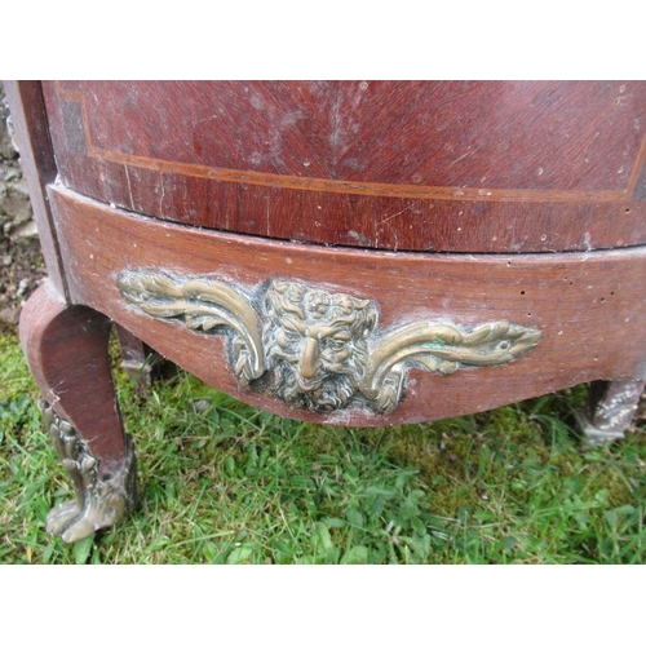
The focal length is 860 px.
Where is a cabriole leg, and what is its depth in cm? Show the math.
Location: (80, 411)
Opposite edges: (47, 282), (104, 525)
Apparent size = sqrt((104 - 47)^2 + (525 - 282)^2) = 250 px
Physical size ≈ 16.3 cm
Depth = focal length * physical size / apparent size = 860 * 16.3 / 250 = 56.1 cm
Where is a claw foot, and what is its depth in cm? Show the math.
Location: (88, 485)
Opposite edges: (47, 405), (101, 527)
Apparent size = sqrt((101 - 47)^2 + (527 - 405)^2) = 133 px
Physical size ≈ 9.2 cm
Depth = focal length * physical size / apparent size = 860 * 9.2 / 133 = 59.5 cm
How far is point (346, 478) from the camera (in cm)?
65.6
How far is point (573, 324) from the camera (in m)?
0.43
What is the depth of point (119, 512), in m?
0.60
